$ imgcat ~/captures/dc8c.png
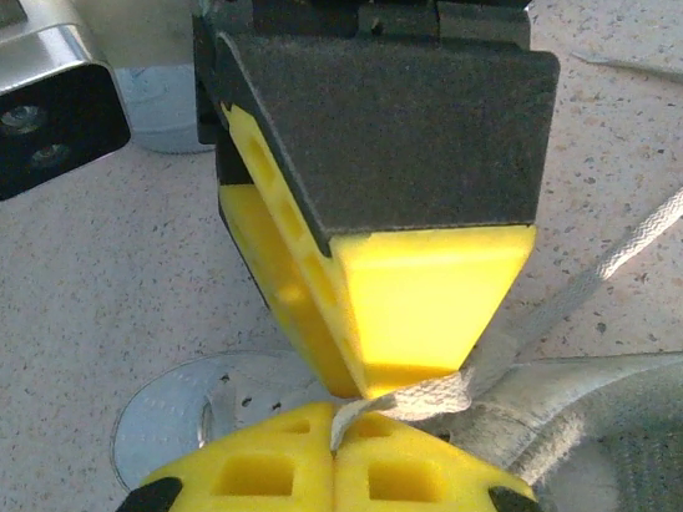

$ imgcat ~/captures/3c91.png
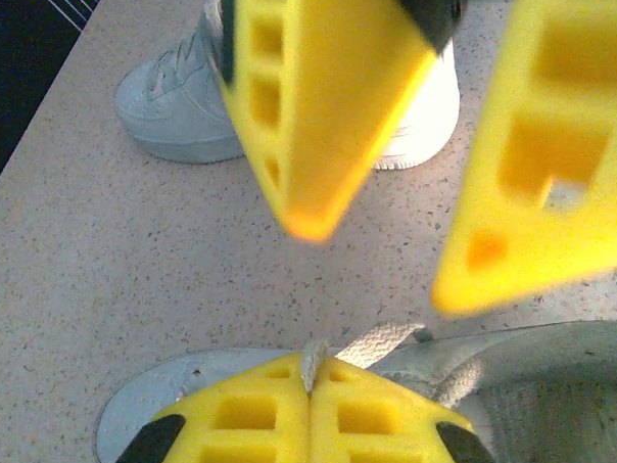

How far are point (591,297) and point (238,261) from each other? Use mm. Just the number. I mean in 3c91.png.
205

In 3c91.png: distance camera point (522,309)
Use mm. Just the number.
203

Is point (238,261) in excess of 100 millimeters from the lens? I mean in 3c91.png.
Yes.

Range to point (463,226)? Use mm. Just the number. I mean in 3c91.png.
57

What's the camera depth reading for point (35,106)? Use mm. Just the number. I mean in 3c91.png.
477

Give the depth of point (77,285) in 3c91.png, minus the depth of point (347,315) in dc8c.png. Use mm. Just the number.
244

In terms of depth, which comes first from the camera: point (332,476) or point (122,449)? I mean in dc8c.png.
point (332,476)

